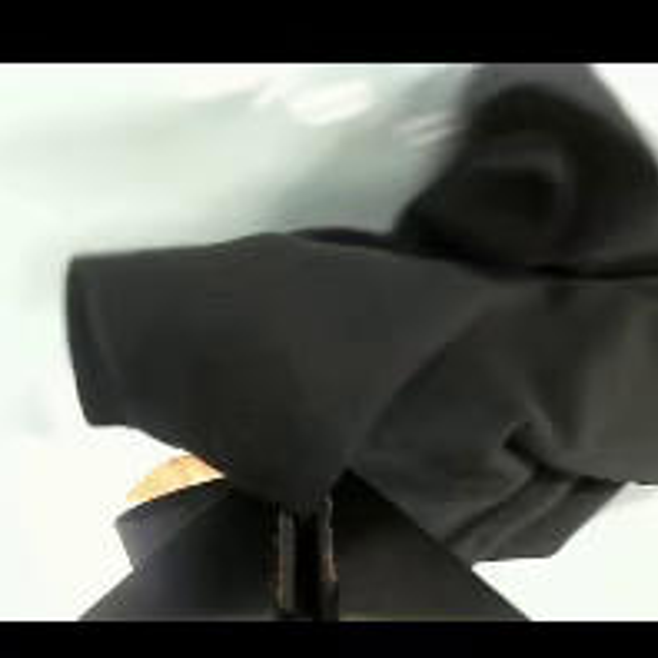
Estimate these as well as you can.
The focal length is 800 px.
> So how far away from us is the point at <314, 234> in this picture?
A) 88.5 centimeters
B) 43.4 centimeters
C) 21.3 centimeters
C) 21.3 centimeters
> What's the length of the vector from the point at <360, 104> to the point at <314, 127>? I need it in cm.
1.5 centimeters
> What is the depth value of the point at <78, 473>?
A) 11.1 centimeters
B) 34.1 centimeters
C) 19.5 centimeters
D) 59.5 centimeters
C) 19.5 centimeters
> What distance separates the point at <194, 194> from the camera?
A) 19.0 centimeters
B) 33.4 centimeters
A) 19.0 centimeters
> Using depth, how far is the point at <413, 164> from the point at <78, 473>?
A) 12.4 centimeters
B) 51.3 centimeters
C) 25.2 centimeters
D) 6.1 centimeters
A) 12.4 centimeters
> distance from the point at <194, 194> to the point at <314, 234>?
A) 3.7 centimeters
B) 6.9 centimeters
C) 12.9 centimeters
A) 3.7 centimeters
